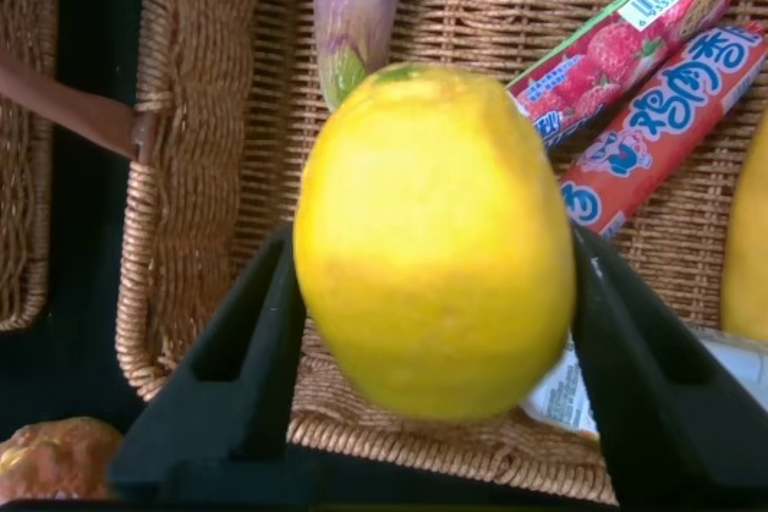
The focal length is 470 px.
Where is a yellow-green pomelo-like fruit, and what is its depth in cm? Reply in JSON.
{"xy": [432, 240], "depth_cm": 8.8}
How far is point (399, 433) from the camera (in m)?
0.15
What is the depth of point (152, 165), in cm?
15.7
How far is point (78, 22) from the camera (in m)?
0.23
